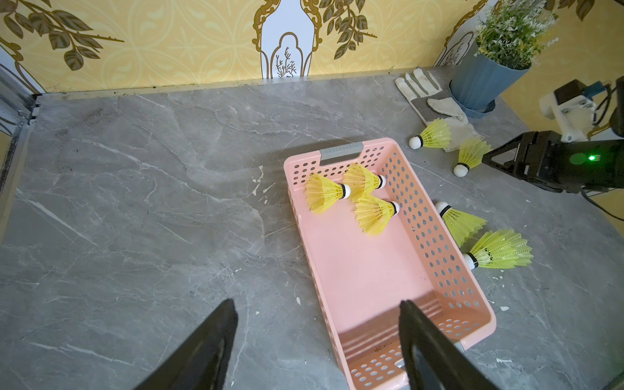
For point (81, 88) versus the storage box at (439, 236), the deeper object is point (81, 88).
Point (434, 349) appears at a camera distance of 68 mm.
In this image, the depth of point (285, 110) is roughly 495 mm.
Along the camera's viewing axis, point (170, 304) is 301 mm out.
Between point (203, 131) and point (551, 60), the one more in the foreground is point (203, 131).
Point (521, 289) sits 390 mm from the camera.
distance from point (203, 131) to the storage box at (439, 236) is roughly 462 mm
